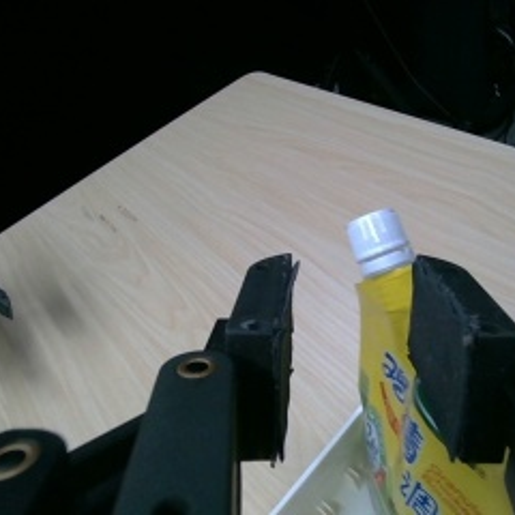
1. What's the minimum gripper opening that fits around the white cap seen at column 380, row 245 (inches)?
The white cap seen at column 380, row 245: about 0.8 in.
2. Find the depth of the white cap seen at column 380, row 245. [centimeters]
The white cap seen at column 380, row 245 sits about 15.8 cm away.
